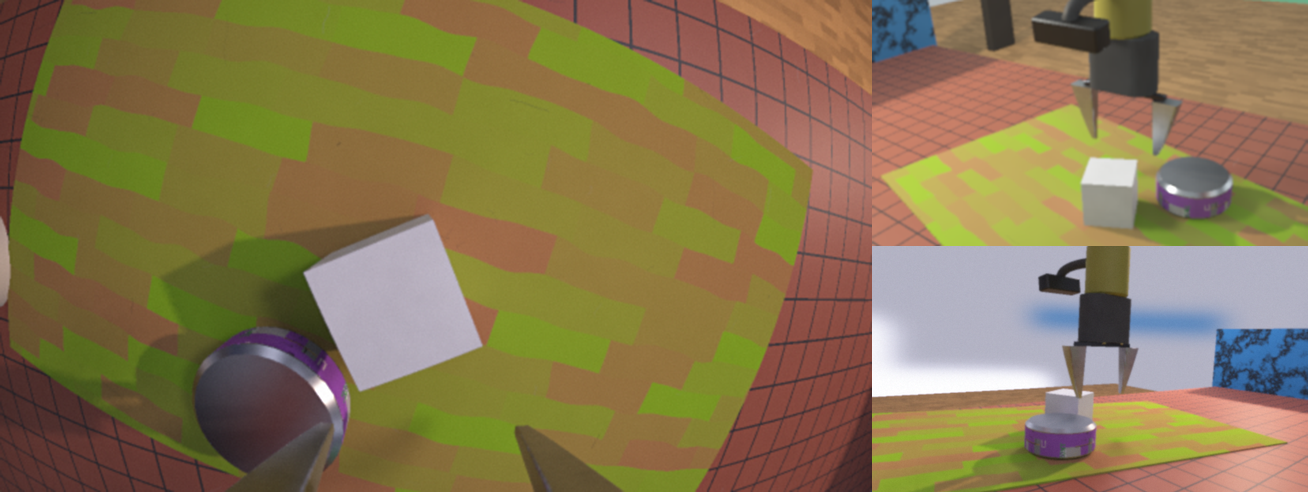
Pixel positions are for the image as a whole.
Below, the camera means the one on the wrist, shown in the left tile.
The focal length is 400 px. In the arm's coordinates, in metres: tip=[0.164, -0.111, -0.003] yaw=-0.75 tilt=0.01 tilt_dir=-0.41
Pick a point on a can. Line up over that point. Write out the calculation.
Can: pixel (267, 395)
Spot straight below the gripper: (422, 376)
Error right in the picture ≈ -0.076 m
Error up in the picture ≈ 0.001 m
Picture right, in the arm's axes = (cos(yaw), sin(yaw)) = (cos(-0.75), sin(-0.75)) = (0.732, -0.682)
Picture up, in the arm's axes = (-sin(yaw), cos(yaw)) = (0.682, 0.732)
Move = error right * picture right + error up * picture up = -0.076 * (0.732, -0.682) + 0.001 * (0.682, 0.732) = (-0.055, 0.053) m
Goal = tip + move = (0.164, -0.111) + (-0.055, 0.053) = (0.109, -0.058) m
Length of the move = sqrt((-0.055)^2 + 0.053^2) = 0.076 m
Lined up already (within 0.02 m)? 0.076 >= 0.02, so no
